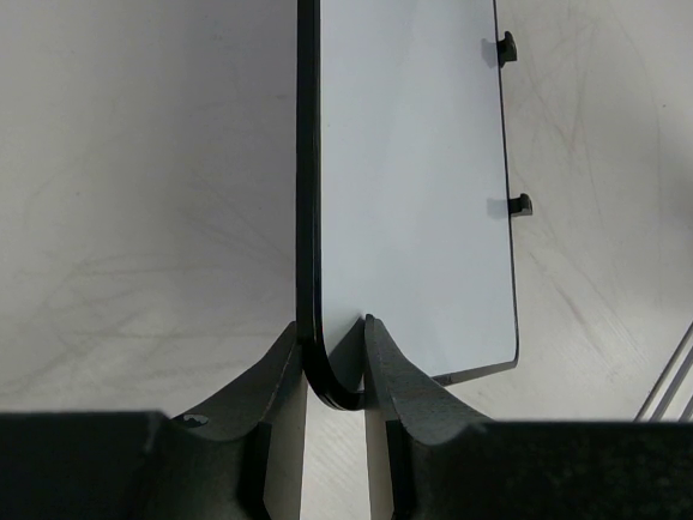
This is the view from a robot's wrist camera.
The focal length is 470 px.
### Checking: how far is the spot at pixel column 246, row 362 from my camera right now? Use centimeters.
about 31.2 centimeters

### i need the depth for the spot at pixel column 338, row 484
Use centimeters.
about 32.1 centimeters

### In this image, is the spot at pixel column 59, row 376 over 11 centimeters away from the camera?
yes

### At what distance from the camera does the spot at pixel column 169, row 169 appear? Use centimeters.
about 31.6 centimeters

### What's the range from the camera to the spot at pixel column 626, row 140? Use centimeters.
about 50.4 centimeters

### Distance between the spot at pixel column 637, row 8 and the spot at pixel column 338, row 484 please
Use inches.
about 23.8 inches

